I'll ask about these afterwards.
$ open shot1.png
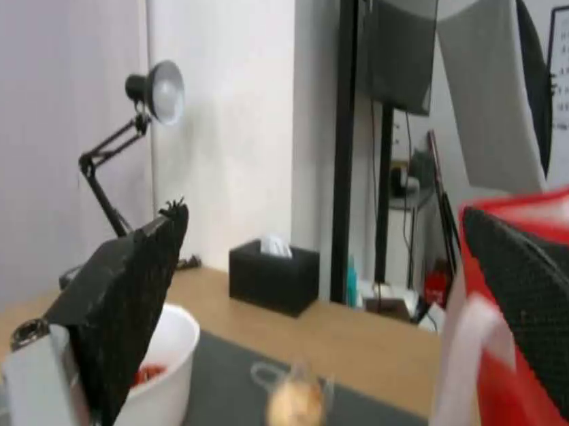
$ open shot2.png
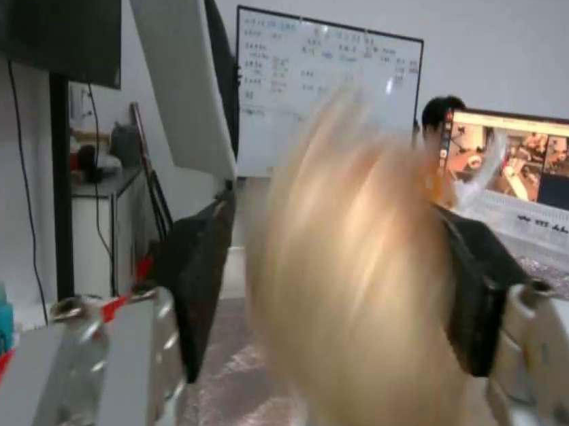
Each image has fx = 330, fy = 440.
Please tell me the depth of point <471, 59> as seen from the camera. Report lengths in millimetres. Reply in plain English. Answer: The camera's distance to point <471, 59> comes out to 3087 mm.
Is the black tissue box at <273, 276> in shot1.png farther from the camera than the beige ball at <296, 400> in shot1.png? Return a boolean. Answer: True
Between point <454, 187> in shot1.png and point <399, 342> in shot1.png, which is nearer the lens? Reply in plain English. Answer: Measured from the camera, the closer of point <399, 342> in shot1.png and point <454, 187> in shot1.png is point <399, 342> in shot1.png.
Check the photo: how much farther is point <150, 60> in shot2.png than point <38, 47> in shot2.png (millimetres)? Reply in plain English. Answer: Subtracting the depth of point <38, 47> in shot2.png from that of point <150, 60> in shot2.png gives 963 mm.
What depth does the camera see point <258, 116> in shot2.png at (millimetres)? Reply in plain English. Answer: Point <258, 116> in shot2.png sits 2671 mm from the camera.
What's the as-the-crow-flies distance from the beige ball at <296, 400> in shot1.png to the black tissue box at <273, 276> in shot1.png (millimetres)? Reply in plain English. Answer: Between the beige ball at <296, 400> in shot1.png and the black tissue box at <273, 276> in shot1.png, the distance is 360 mm.
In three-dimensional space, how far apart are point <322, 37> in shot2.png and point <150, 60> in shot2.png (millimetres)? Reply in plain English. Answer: As the crow flies, point <322, 37> in shot2.png to point <150, 60> in shot2.png is 1489 mm.
